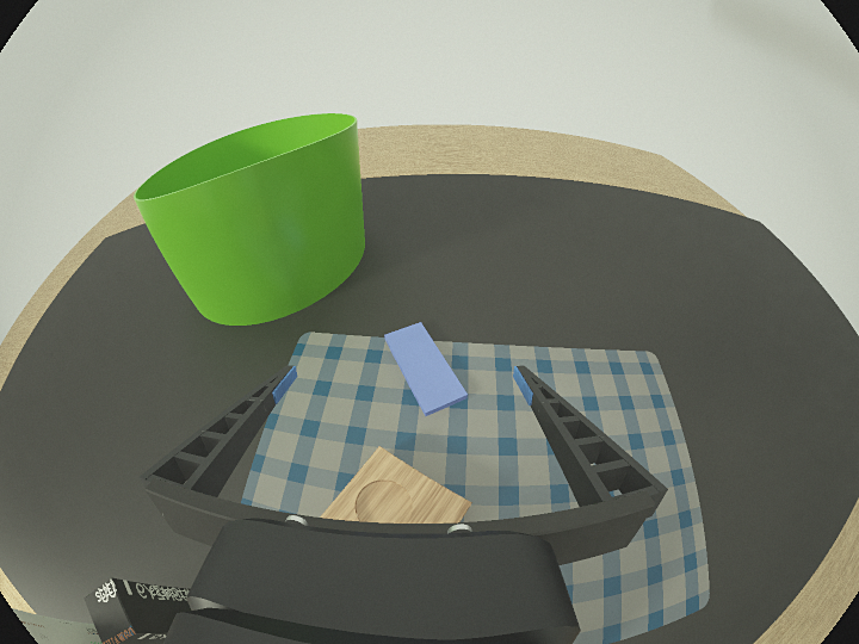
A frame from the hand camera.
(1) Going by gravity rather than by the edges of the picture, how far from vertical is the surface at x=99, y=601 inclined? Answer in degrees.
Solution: Approximately 90°.
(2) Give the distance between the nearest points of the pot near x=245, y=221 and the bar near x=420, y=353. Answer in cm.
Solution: Approximately 8.2 centimeters.
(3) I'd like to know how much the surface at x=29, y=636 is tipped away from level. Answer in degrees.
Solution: Approximately 90°.
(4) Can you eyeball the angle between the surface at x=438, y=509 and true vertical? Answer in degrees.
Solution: Approximately 90°.
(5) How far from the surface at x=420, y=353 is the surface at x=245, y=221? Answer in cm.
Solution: Approximately 16.3 centimeters.
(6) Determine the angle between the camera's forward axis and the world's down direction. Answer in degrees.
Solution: Approximately 43°.
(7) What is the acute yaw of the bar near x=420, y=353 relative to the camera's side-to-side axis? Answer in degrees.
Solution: Approximately 64°.
